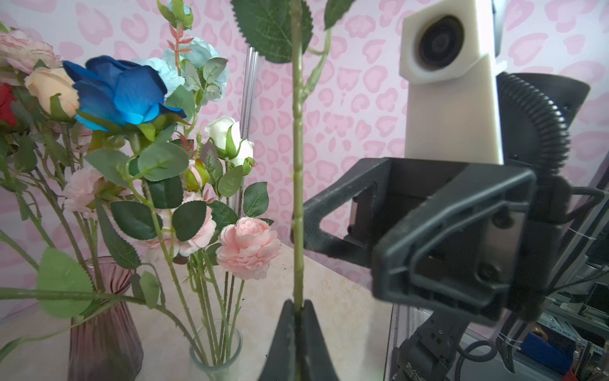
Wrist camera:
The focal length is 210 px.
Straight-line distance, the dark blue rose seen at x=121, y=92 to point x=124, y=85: 0.006 metres.
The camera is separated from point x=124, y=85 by 0.148 metres.
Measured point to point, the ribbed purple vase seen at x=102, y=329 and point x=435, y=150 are 0.475 metres apart.
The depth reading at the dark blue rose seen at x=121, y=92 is 0.146 metres.
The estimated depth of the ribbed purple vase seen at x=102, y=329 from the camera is 0.321 metres.
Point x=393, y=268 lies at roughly 0.062 metres from the camera.
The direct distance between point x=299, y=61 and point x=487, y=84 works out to 0.093 metres.
